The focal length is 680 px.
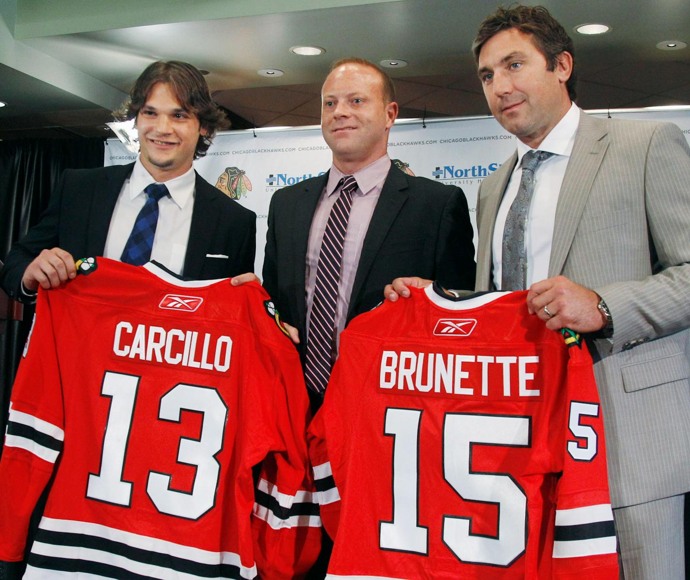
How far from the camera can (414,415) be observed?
1.73 m

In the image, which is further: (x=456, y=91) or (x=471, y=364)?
(x=456, y=91)

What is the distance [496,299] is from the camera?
68.2 inches

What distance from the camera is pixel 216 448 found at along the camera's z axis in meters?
1.81

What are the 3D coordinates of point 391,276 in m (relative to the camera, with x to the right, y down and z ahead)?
(0.14, -0.04, 2.10)

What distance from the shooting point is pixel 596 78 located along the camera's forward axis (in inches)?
198

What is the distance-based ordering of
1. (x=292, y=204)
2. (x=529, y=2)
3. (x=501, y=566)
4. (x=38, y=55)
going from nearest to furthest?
(x=501, y=566), (x=292, y=204), (x=529, y=2), (x=38, y=55)

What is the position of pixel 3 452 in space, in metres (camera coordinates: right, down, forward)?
(-0.93, 0.44, 1.85)

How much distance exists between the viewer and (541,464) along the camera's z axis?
5.08 ft

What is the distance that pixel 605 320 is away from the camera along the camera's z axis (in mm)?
1515

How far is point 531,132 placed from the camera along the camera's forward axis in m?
1.90

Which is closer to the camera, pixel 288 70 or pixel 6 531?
pixel 6 531

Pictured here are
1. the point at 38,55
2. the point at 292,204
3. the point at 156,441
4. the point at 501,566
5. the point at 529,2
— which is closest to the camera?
the point at 501,566

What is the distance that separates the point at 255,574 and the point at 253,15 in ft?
10.8

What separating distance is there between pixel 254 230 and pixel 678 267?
55.7 inches

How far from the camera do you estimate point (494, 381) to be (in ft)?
5.53

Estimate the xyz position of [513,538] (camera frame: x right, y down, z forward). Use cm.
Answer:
(39, 58, 158)

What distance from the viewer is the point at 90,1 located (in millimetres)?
4355

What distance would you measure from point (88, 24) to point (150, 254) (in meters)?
2.89

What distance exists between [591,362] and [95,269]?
1.37 meters

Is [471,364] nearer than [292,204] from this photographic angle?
Yes

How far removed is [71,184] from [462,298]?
1.36 m

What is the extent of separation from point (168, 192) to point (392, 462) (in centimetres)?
115
